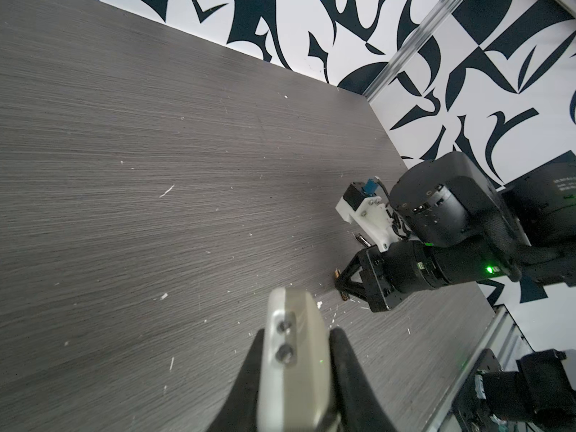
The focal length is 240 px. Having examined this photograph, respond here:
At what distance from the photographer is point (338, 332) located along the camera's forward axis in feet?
0.285

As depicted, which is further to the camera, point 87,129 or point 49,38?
point 49,38

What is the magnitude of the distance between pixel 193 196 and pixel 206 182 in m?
0.028

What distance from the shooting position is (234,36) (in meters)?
0.531

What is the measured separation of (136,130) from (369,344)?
0.419m

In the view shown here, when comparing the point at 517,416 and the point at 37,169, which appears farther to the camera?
the point at 517,416

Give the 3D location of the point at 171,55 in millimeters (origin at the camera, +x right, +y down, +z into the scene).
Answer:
(-198, -257, 411)

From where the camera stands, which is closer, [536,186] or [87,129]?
[536,186]

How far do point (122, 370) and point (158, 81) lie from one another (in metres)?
0.357

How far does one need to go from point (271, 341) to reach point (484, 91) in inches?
32.37

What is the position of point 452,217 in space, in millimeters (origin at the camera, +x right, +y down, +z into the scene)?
(136, 1, 194)

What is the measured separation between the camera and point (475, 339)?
492 mm

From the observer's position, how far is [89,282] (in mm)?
226

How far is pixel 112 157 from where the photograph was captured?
0.933 ft

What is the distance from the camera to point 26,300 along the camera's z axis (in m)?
0.203

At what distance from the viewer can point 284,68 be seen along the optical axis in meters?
0.602

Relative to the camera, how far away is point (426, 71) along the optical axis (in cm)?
70.7

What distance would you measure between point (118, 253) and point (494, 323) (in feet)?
2.466

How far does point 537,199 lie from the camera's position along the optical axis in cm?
18.8

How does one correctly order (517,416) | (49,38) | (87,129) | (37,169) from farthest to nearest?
(517,416), (49,38), (87,129), (37,169)

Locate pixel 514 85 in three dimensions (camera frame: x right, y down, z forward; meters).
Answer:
(0.559, -0.301, 0.556)

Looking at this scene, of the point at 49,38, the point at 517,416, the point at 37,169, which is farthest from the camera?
the point at 517,416

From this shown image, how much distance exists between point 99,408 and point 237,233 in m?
0.189
